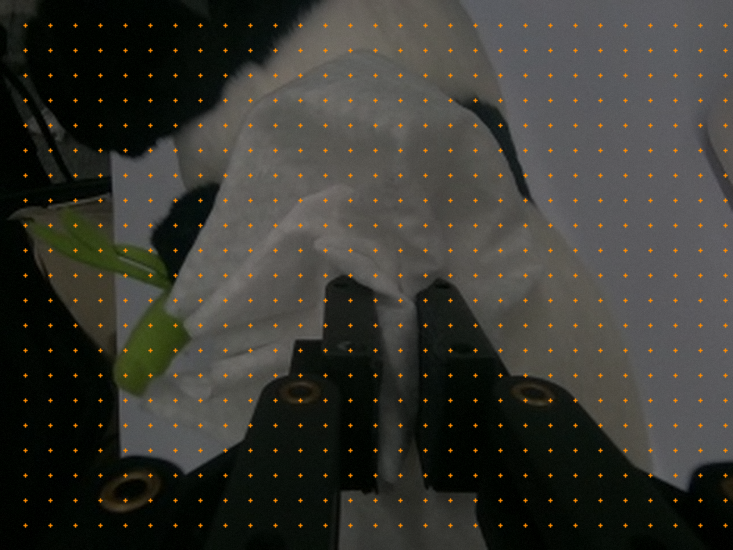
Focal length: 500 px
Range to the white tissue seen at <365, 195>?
9.6 centimeters

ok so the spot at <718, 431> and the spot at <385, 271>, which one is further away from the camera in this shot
the spot at <718, 431>

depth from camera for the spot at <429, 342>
8.2 centimeters

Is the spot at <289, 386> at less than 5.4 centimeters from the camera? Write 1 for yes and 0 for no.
0

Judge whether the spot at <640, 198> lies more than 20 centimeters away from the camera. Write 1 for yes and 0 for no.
1

